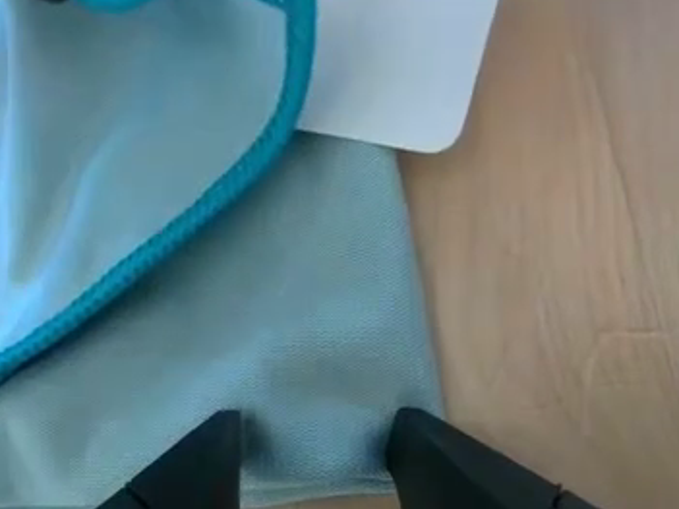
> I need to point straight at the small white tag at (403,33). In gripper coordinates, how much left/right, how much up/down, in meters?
right by 0.016 m and up by 0.069 m
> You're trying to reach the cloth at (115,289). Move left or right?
left
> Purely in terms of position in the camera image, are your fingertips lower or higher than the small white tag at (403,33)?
lower
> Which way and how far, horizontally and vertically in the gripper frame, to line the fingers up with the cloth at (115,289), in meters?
left by 0.039 m and up by 0.023 m
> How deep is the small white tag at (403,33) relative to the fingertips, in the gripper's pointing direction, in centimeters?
2.9 cm
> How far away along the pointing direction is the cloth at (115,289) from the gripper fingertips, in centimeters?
2.2 cm
